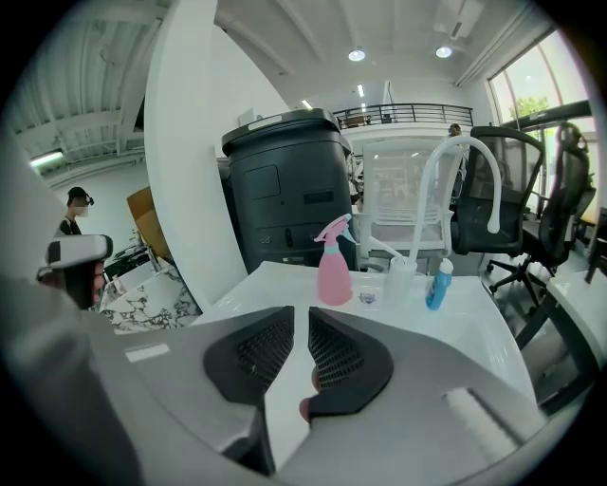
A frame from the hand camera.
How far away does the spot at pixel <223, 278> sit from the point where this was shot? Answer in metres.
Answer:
0.559
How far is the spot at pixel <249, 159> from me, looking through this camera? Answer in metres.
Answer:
0.529
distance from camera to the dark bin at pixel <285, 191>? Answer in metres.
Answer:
0.548
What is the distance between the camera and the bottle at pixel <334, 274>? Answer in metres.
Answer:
0.304
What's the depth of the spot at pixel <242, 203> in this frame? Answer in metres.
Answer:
0.616
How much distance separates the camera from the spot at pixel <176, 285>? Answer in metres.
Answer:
0.587
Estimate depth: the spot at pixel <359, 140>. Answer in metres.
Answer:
4.480
